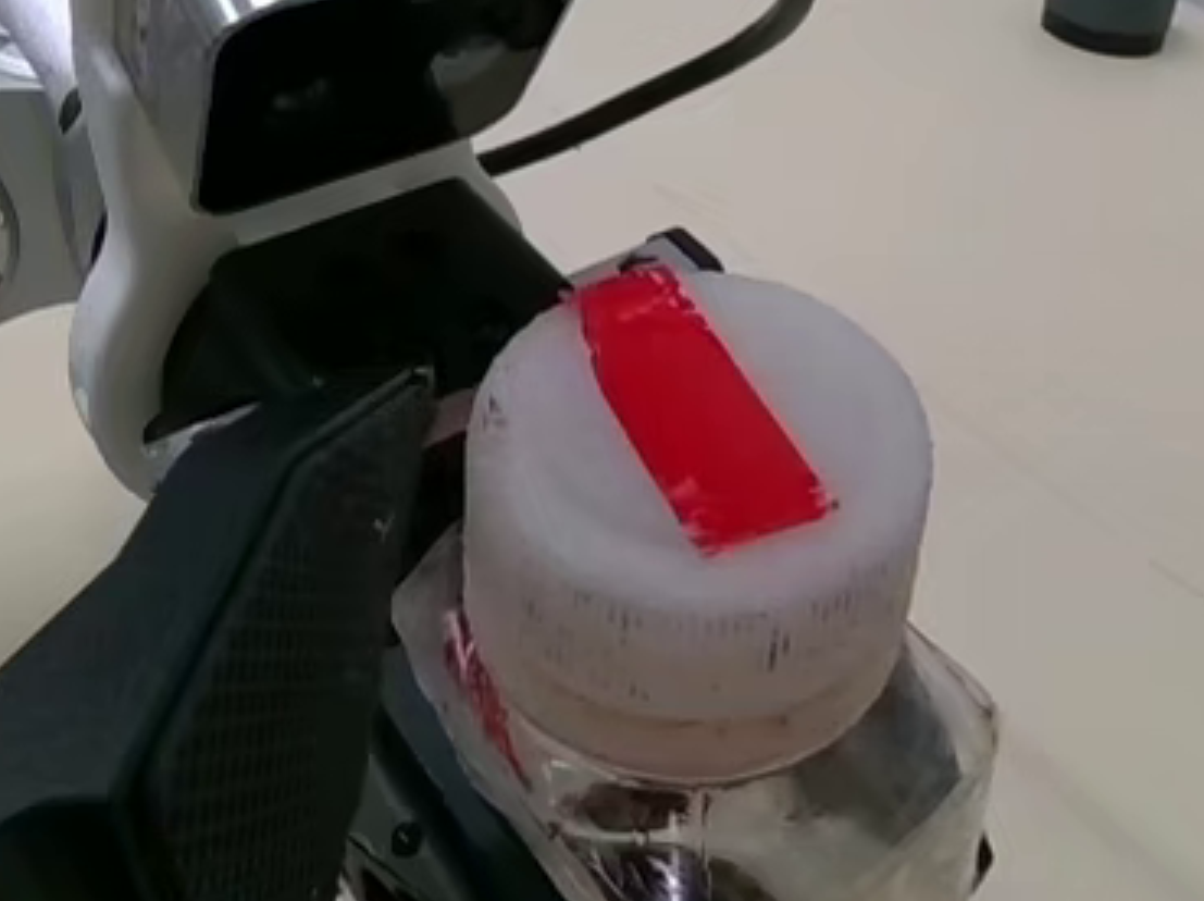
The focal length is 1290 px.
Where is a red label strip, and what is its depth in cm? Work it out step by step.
Pixel: (709, 439)
Opposite edges: (634, 449), (743, 377)
Size in pixels = √((743 − 634)² + (449 − 377)²) = 131 px
True size ≈ 1.1 cm
Distance from the camera = focal length × true size / size in pixels = 1290 × 1.1 / 131 = 10.8 cm
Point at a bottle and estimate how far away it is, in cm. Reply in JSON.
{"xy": [673, 661], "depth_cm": 9.8}
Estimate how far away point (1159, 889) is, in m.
0.270
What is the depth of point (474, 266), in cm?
17.6
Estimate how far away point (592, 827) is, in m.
0.115
